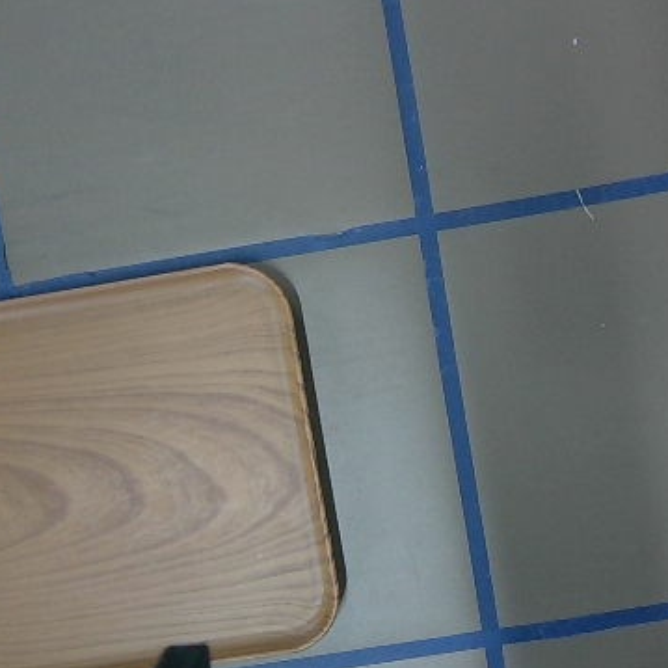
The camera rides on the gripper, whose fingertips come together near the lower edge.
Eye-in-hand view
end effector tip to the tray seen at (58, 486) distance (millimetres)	399
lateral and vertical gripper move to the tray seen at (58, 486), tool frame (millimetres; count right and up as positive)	(-213, -57)
